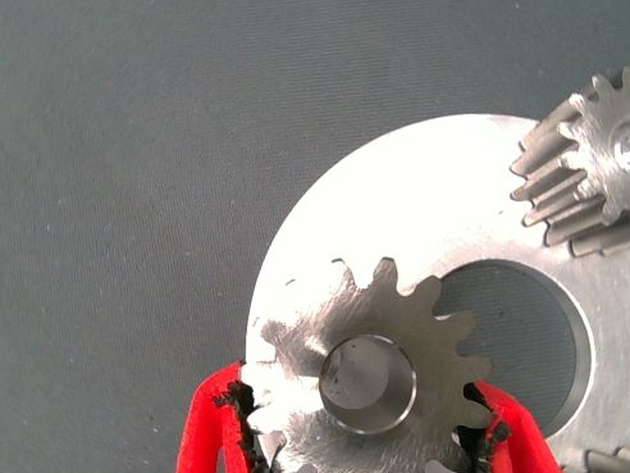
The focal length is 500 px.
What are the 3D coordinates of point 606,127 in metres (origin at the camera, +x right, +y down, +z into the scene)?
(0.068, -0.025, 0.117)

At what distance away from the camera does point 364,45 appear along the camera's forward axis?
0.16 meters

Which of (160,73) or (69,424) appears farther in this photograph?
(160,73)

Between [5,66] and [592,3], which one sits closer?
[5,66]

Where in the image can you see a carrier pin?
(366, 381)

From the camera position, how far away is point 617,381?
0.430 feet

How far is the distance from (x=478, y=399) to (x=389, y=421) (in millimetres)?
16

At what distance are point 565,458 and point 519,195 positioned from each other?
0.07 m

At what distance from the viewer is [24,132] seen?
142 millimetres

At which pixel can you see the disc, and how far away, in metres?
[400,204], 0.136 metres

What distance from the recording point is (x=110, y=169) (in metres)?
0.14

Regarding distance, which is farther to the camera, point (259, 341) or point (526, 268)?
point (526, 268)

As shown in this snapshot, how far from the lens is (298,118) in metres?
0.15

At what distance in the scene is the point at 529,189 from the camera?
0.13 metres

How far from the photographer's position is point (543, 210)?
130 mm

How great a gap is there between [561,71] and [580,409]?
0.335 ft

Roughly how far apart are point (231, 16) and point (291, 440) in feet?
0.42

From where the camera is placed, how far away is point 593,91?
0.397 ft

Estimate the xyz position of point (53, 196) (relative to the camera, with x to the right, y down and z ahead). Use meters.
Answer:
(-0.074, -0.011, 0.139)
